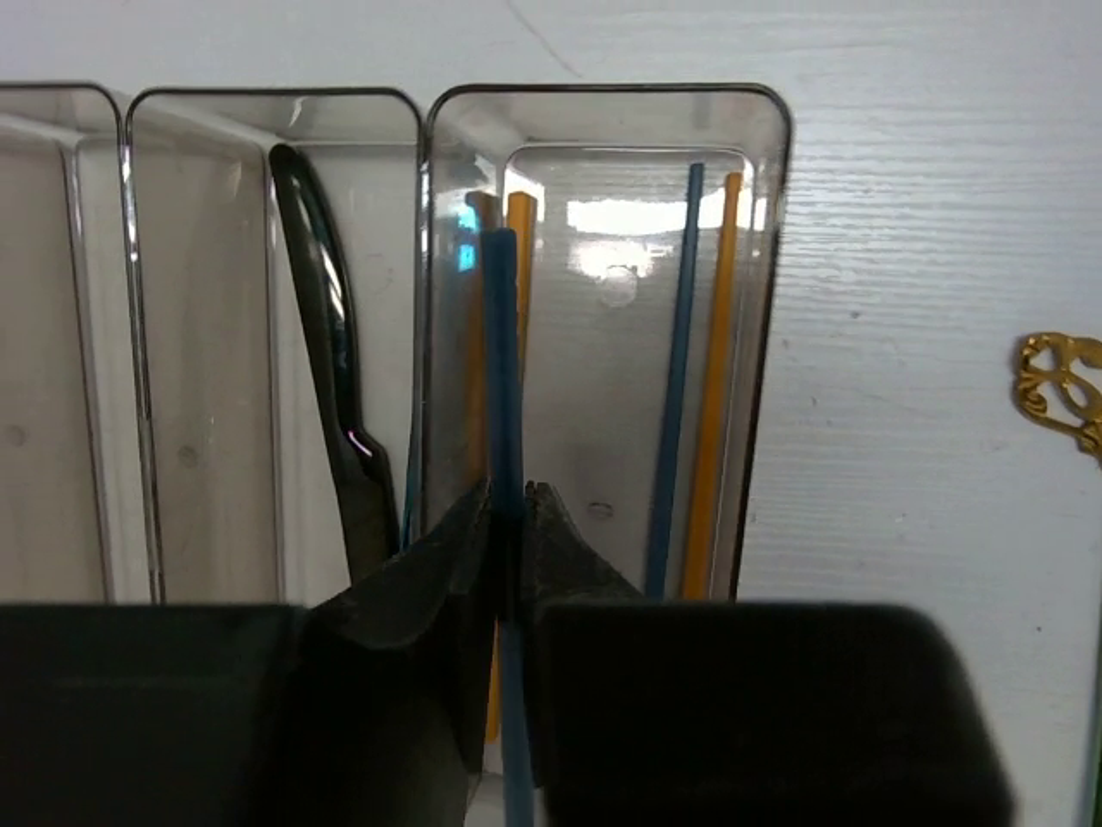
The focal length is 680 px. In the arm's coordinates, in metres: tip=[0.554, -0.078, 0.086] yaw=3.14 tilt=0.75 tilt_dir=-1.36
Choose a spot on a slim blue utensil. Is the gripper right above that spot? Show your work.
Slim blue utensil: at (686, 274)
Where the gripper would land: (565, 437)
Offset right in the picture: about 0.036 m
Offset up in the picture: about 0.051 m
Picture right, in the arm's axes = (cos(yaw), sin(yaw)) = (cos(3.14), sin(3.14)) = (-1.000, 0.002)
Picture up, in the arm's axes = (-sin(yaw), cos(yaw)) = (-0.002, -1.000)
Move = offset right * picture right + offset up * picture up = 0.036 * (-1.000, 0.002) + 0.051 * (-0.002, -1.000) = (-0.036, -0.051) m
Target = tip + move = (0.554, -0.078) + (-0.036, -0.051) = (0.518, -0.129) m
Length of the move = sqrt((-0.036)^2 + (-0.051)^2) = 0.062 m
Lined up (within 0.02 m)? 0.062 >= 0.02, so no
